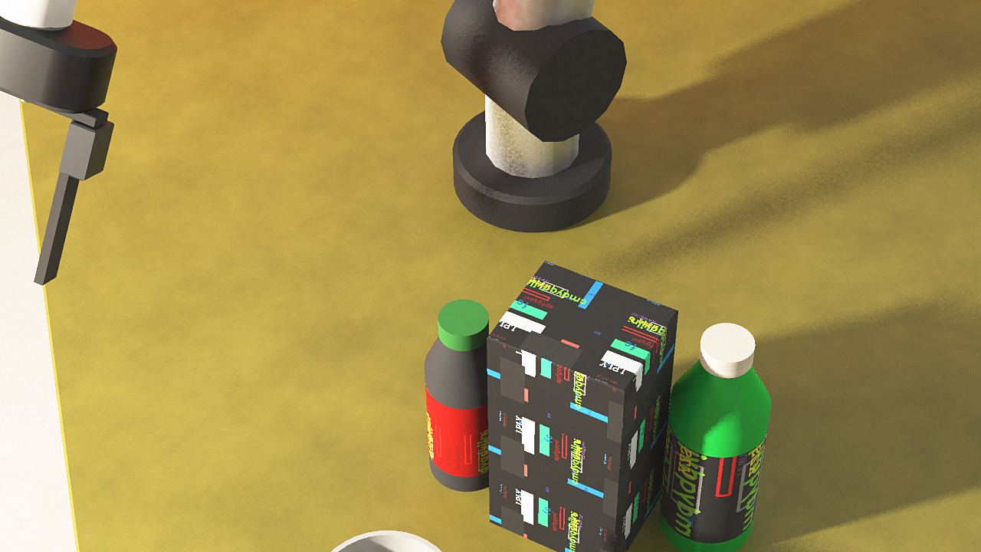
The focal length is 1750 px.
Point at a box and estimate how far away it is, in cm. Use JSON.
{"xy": [578, 412], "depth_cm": 97.4}
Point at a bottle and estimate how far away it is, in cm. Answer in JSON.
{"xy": [459, 397], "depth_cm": 104.5}
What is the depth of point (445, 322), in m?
1.028
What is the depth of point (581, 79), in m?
1.199
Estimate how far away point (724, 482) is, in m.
1.019
